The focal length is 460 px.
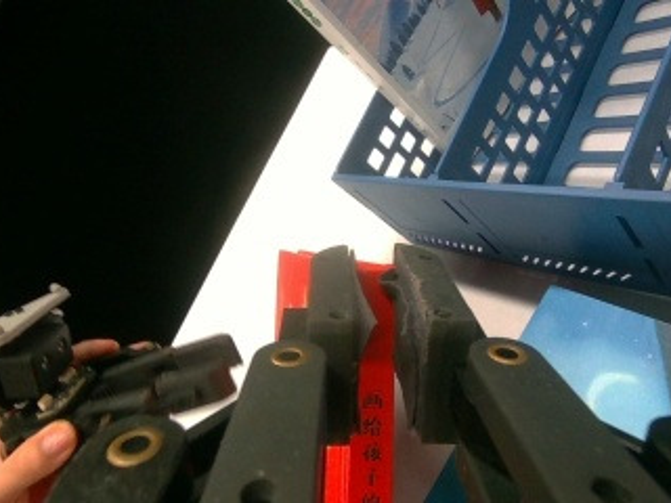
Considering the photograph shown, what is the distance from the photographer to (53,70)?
3.496 feet

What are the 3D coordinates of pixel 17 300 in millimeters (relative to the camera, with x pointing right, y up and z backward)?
(-766, -119, -1080)

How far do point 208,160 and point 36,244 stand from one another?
19.58 inches

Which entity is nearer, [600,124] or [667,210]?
[667,210]

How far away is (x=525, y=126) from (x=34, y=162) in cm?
115.7

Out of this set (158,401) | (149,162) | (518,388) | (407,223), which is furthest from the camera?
(149,162)

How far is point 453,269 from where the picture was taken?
0.997ft

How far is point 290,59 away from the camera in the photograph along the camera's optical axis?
4.819ft

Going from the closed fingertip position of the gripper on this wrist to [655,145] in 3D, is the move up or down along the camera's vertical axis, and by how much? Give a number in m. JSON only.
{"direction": "up", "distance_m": 0.046}

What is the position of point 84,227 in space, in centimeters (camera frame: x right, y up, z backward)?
(-63.9, 6.2, -114.8)

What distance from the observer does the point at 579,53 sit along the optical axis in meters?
0.284

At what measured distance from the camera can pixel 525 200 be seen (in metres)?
0.188

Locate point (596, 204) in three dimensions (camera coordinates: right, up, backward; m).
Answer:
(0.094, 0.017, -0.165)

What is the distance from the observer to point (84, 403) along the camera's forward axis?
26.3 cm

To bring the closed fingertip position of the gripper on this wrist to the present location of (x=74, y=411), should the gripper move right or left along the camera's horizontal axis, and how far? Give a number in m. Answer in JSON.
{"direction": "left", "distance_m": 0.157}

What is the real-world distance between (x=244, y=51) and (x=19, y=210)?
0.756 m

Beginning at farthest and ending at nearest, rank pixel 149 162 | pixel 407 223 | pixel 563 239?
pixel 149 162
pixel 407 223
pixel 563 239

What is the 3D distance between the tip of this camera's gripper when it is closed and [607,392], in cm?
13.6

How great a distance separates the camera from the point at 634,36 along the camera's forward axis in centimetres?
28.6

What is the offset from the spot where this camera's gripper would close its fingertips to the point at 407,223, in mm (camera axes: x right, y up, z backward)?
(40, 25, -186)

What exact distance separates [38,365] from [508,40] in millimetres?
314

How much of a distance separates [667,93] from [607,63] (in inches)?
5.58

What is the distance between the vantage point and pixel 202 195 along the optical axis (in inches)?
52.51

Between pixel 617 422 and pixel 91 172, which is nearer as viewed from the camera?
pixel 617 422

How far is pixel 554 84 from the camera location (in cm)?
27.3

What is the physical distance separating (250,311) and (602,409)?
33.2cm

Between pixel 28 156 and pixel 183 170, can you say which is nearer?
pixel 28 156
